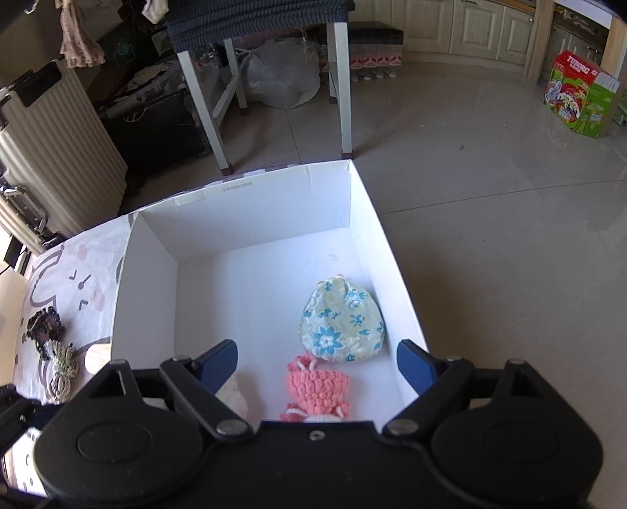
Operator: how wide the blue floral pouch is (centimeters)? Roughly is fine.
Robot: 9 centimetres
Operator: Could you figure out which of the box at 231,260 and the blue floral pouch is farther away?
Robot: the box
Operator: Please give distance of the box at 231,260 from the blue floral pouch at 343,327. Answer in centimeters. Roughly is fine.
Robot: 18 centimetres
